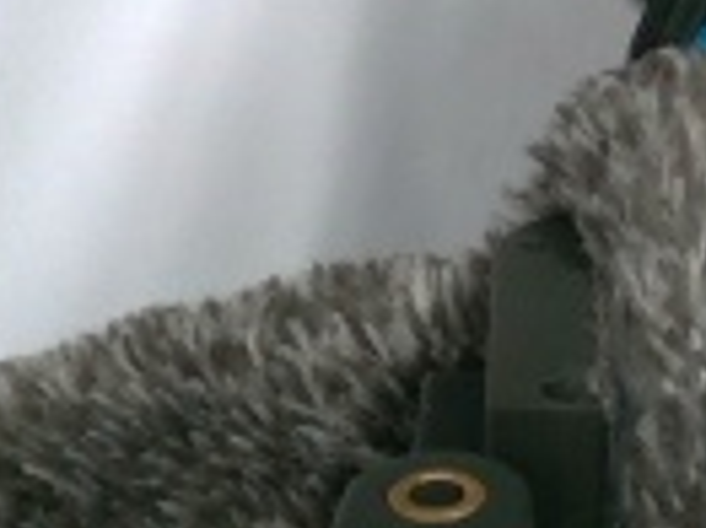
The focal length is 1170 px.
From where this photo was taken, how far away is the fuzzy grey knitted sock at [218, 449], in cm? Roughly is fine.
11 cm
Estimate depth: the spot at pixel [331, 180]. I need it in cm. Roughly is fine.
22 cm
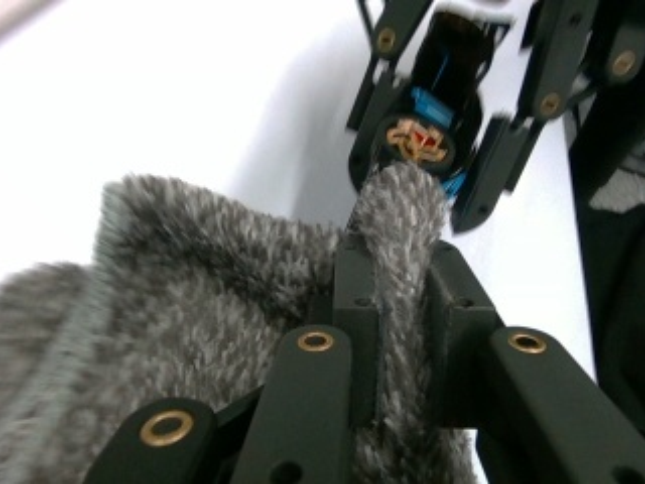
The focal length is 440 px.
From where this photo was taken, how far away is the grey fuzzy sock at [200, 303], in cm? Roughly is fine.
12 cm
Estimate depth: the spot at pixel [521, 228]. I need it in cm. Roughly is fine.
21 cm
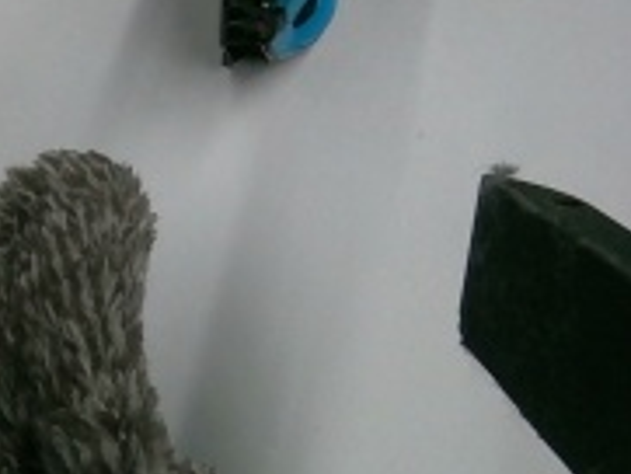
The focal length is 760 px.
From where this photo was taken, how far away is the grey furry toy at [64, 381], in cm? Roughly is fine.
9 cm
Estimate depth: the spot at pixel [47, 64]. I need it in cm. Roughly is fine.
18 cm
